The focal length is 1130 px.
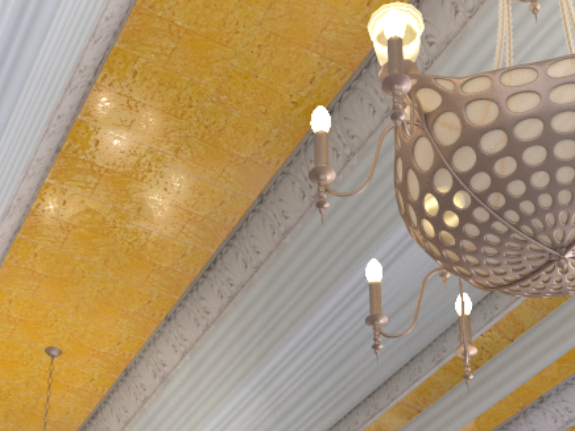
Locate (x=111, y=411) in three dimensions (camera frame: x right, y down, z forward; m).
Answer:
(-1.06, 1.15, 6.79)

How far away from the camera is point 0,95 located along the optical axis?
14.2 ft

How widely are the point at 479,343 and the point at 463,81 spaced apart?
2.66 metres

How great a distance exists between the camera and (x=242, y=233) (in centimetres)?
558

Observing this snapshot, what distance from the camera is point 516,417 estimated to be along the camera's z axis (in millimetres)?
4903

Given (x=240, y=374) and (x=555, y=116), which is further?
(x=240, y=374)

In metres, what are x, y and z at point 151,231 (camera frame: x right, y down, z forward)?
(-0.66, 0.09, 5.66)

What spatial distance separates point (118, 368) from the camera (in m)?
6.59

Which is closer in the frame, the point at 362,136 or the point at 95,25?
the point at 95,25

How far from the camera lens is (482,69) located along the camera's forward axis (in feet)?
14.5

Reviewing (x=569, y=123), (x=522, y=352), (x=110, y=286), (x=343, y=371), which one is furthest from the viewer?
(x=110, y=286)

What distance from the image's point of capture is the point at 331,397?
18.6 feet

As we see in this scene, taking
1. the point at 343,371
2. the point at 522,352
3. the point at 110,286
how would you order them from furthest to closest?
the point at 110,286 → the point at 343,371 → the point at 522,352

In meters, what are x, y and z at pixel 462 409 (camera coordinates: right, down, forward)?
(0.78, 0.84, 5.01)

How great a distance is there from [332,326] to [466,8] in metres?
1.61

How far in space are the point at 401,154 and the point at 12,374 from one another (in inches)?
184

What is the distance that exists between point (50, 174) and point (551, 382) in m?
2.42

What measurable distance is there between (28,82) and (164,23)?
26.0 inches

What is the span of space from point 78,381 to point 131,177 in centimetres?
181

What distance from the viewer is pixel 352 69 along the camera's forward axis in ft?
16.0

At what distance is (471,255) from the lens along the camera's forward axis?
2.50m

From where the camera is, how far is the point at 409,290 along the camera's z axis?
5.13m

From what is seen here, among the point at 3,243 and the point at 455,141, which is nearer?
the point at 455,141
